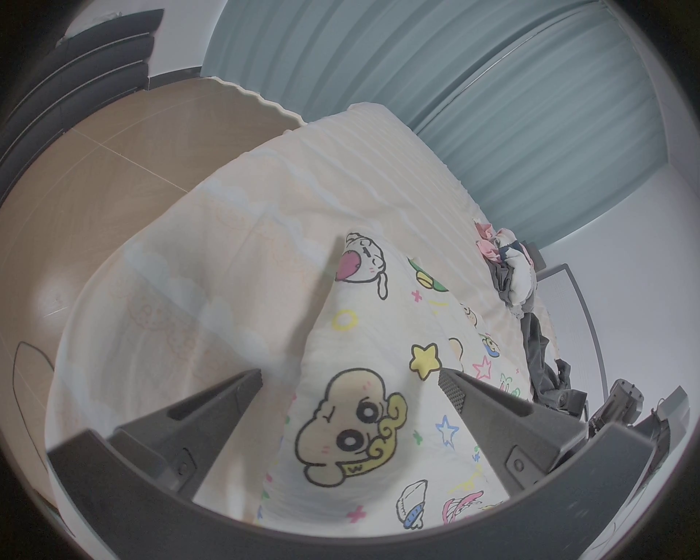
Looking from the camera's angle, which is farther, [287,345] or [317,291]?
[317,291]

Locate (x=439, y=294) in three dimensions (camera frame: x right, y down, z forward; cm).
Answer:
(7.1, 1.1, 14.1)

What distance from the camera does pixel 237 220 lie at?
11.7 cm

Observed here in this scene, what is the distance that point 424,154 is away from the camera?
0.67 m

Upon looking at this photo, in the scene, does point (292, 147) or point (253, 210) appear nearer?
point (253, 210)

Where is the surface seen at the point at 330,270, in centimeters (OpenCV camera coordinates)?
(-1.4, -0.7, 13.9)

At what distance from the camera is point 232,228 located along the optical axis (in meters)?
0.11

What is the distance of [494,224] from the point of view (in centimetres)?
142.0

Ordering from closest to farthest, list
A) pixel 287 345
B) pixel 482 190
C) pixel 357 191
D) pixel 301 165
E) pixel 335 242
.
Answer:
pixel 287 345 → pixel 335 242 → pixel 301 165 → pixel 357 191 → pixel 482 190

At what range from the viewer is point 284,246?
0.417 feet

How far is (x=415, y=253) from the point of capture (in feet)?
0.77

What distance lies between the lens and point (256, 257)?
112mm

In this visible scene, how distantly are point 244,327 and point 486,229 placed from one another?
77.5 cm

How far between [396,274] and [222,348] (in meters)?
0.11

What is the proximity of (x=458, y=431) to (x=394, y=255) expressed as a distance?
5.25 inches

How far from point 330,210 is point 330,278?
7.6 cm

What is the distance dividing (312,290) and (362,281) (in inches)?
1.43

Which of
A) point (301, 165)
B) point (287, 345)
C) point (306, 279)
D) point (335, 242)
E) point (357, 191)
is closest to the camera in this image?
point (287, 345)

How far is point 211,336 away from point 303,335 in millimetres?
51

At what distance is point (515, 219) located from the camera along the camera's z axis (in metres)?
1.30

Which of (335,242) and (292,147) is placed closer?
(335,242)

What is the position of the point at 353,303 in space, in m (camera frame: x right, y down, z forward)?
(0.002, 0.012, 0.099)

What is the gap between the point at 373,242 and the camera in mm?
124
